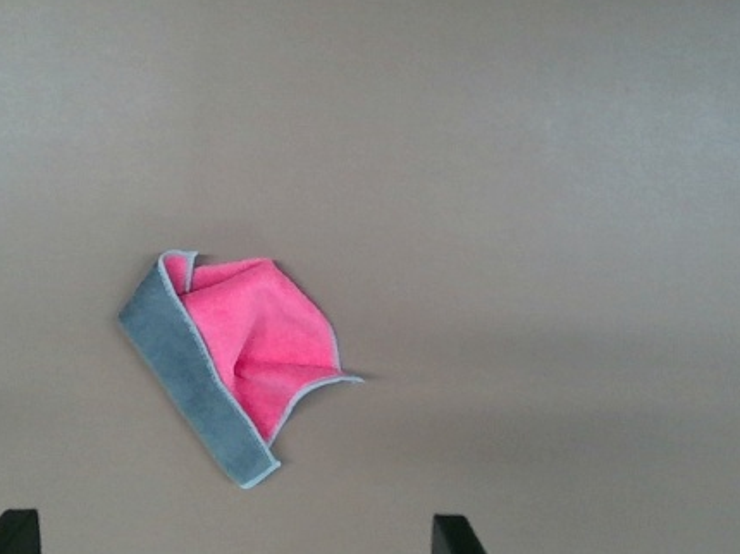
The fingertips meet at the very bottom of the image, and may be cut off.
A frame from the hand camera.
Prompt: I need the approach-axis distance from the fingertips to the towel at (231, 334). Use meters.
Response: Something like 0.385 meters.

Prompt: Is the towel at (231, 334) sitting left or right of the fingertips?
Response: Left, as far as I can tell.

